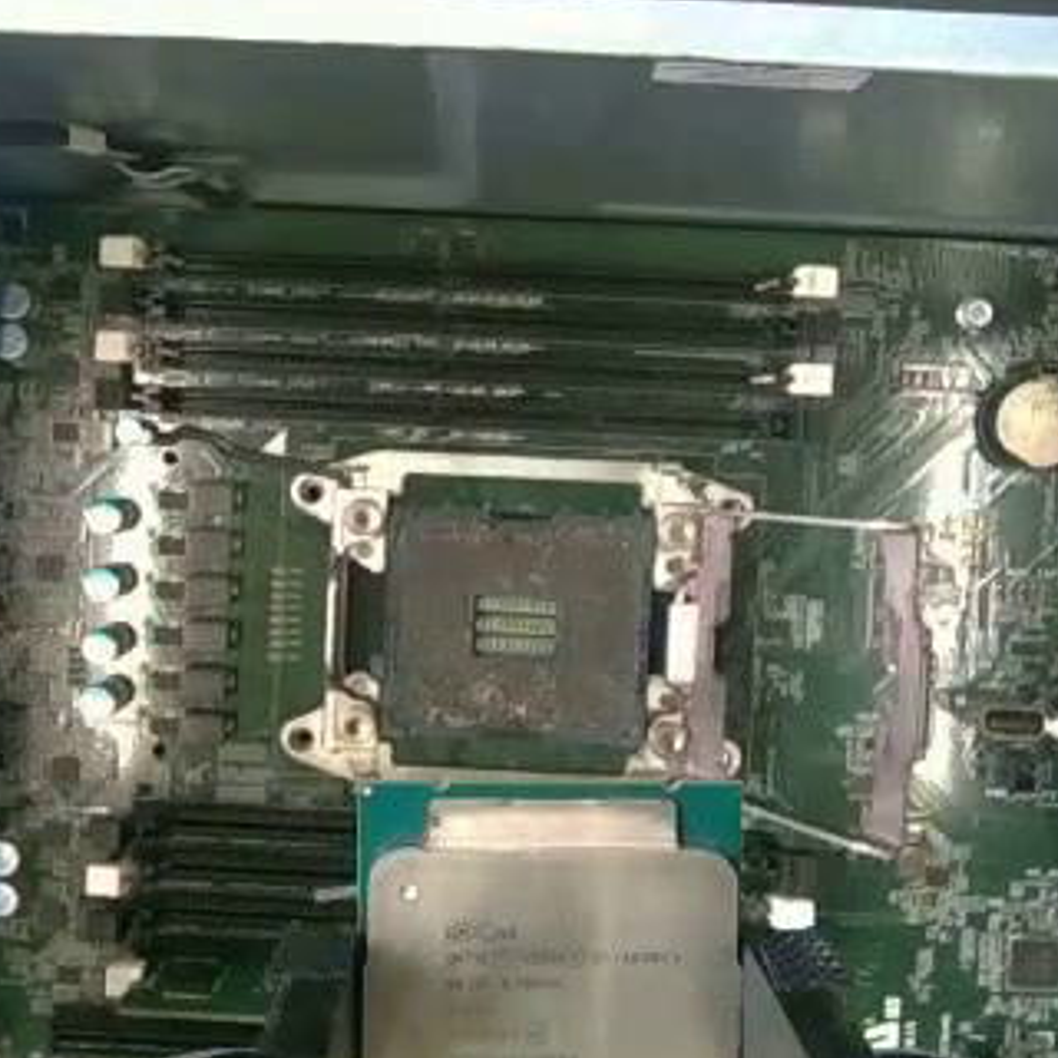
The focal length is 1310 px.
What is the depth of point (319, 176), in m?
0.274
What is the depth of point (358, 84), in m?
0.201
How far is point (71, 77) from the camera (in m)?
0.211
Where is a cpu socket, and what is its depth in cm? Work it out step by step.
Location: (524, 603)
Edge pixels: (330, 612), (717, 628)
Size in pixels = sqrt((717 - 330)^2 + (628 - 612)^2) = 387 px
Physical size ≈ 8.5 cm
Depth = focal length * physical size / size in pixels = 1310 * 8.5 / 387 = 28.8 cm
